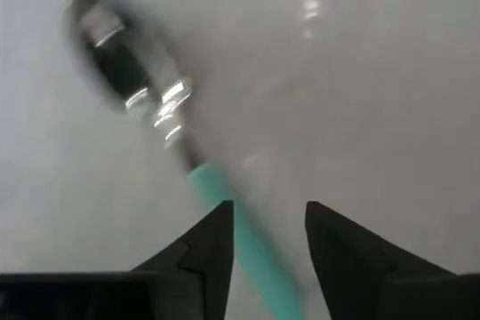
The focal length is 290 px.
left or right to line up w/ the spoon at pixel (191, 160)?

left

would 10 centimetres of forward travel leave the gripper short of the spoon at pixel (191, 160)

no

